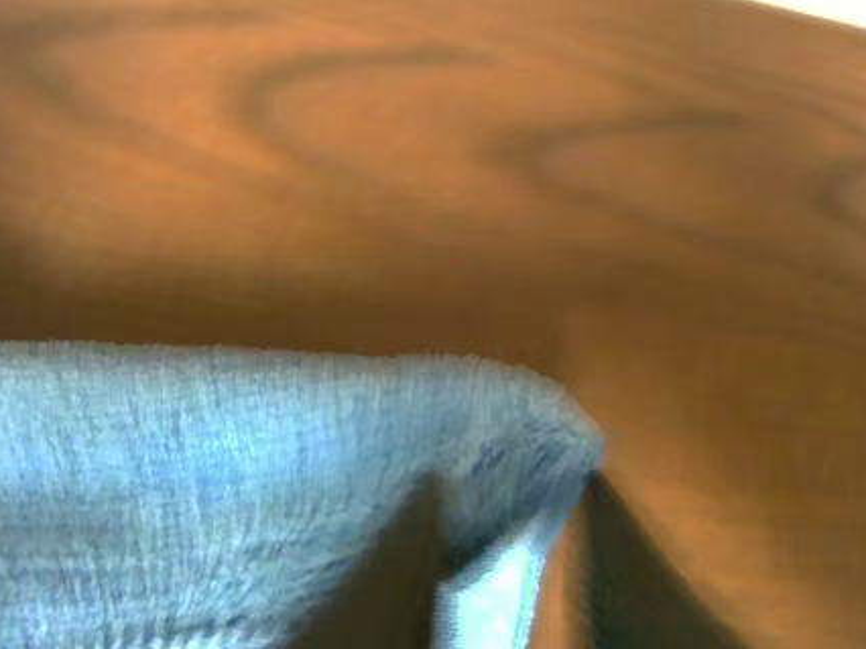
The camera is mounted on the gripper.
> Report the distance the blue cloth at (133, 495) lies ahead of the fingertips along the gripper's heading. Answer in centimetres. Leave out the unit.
8.1
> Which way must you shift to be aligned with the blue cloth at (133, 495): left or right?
left
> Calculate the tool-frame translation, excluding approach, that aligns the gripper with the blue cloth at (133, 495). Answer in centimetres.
11.5 left, 7.1 down
